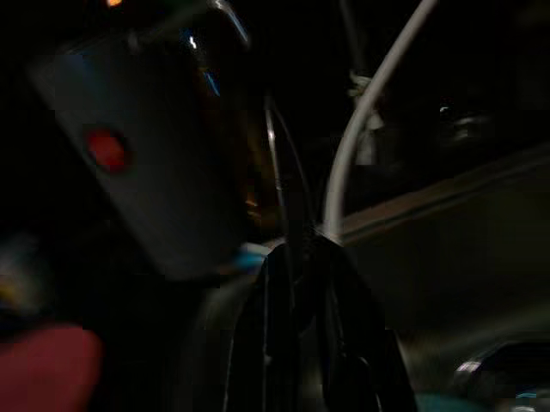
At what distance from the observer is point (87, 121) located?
30.6cm

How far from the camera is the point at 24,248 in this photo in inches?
19.12

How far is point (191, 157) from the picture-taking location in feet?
1.08

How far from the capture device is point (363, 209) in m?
0.39

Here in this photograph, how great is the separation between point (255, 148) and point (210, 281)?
150mm

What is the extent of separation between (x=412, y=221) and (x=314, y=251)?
1.031ft

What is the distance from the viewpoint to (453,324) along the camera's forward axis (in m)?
0.38

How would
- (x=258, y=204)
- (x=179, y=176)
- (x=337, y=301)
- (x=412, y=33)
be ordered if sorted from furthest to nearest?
(x=258, y=204), (x=179, y=176), (x=412, y=33), (x=337, y=301)

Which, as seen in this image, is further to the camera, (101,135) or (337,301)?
(101,135)

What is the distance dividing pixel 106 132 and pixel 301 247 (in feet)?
0.90

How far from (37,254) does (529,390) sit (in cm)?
59.4

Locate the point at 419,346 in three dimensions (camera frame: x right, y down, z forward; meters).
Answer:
(0.157, 0.162, 0.375)

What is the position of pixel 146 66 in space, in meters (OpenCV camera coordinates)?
(-0.111, -0.113, 0.298)

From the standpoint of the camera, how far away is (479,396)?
1.077 feet

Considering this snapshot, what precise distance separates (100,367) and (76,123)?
21.4cm

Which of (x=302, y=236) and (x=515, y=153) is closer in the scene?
(x=302, y=236)

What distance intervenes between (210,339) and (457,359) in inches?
10.25

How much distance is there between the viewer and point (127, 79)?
29.3cm

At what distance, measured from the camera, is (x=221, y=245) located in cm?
35.4

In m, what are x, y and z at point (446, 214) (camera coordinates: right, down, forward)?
(0.181, 0.017, 0.367)

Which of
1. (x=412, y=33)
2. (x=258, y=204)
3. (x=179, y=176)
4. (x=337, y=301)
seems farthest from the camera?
(x=258, y=204)

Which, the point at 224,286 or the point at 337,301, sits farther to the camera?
the point at 224,286

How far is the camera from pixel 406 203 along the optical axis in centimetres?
38.0
